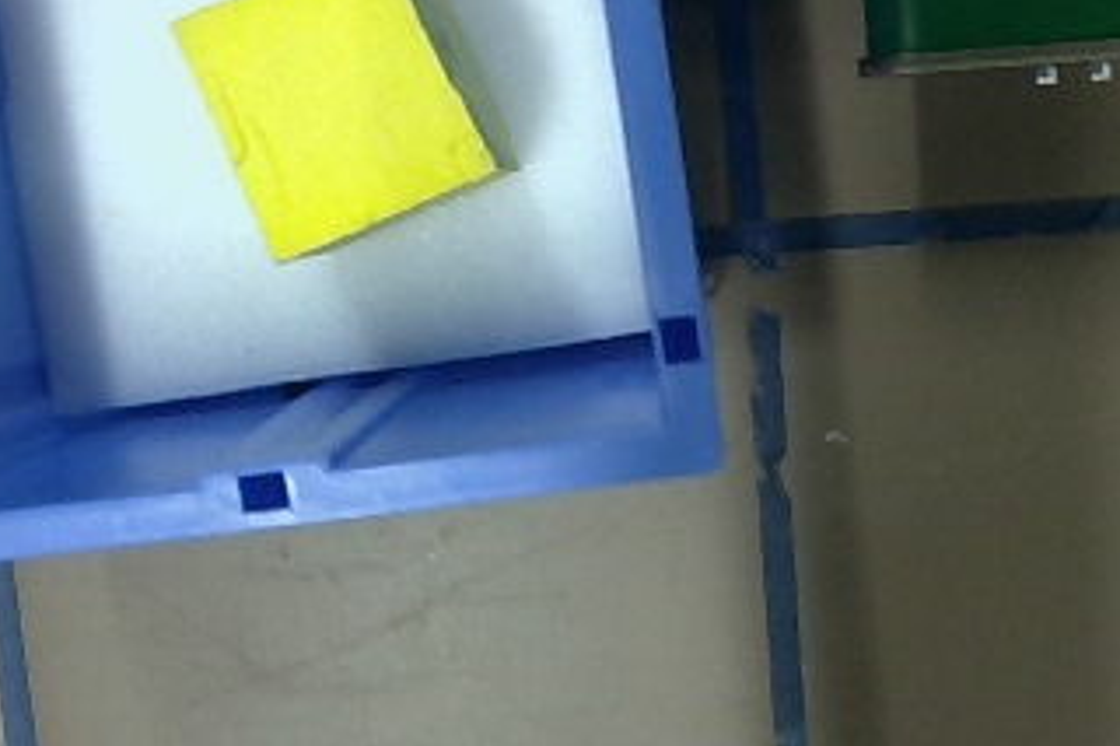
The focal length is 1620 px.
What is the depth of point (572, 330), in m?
0.46
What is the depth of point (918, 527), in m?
0.51
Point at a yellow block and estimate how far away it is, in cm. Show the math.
Location: (341, 92)
Edge pixels: (226, 147), (440, 53)
Apparent size = √((440 − 226)² + (147 − 53)²) = 234 px
Real size ≈ 5.8 cm
Distance = focal length × real size ÷ apparent size = 1620 × 5.8 ÷ 234 = 40.2 cm
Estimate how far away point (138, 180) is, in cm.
45.4
